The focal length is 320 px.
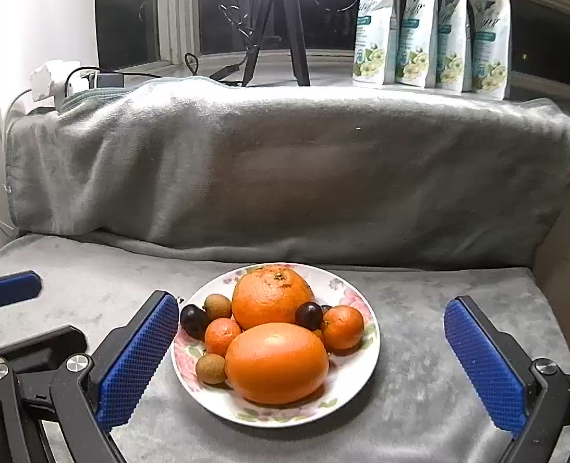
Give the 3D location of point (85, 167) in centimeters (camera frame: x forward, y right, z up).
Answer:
(36.2, -26.7, 7.8)

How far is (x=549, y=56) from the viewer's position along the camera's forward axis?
0.74 m

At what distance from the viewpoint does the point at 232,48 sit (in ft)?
3.35

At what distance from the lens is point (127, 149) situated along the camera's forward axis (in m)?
0.34

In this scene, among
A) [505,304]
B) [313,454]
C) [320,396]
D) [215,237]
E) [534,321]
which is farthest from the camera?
[215,237]

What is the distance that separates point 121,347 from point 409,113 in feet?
0.96

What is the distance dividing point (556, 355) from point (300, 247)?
1.044 feet

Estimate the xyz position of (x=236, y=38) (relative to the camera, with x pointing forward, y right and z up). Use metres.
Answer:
(0.998, -0.187, 0.686)

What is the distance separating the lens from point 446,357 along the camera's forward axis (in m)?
0.25

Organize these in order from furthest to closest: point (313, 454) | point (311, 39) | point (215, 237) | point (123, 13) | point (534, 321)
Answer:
point (311, 39) > point (123, 13) > point (215, 237) > point (534, 321) > point (313, 454)

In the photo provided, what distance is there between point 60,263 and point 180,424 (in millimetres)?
318

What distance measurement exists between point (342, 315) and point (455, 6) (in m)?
0.44

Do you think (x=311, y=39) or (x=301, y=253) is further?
(x=311, y=39)

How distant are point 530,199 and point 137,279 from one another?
18.78 inches

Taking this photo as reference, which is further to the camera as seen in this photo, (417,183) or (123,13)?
(123,13)

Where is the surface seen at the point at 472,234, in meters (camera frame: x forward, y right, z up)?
(0.325, 0.214, -0.007)

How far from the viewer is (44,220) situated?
1.421 feet

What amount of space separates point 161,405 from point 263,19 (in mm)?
429

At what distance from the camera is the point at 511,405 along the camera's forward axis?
0.06 metres

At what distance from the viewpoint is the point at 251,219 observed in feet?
1.21

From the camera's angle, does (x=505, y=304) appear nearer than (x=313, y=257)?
Yes

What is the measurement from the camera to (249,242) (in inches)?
15.55

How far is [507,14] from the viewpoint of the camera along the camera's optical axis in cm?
29.4
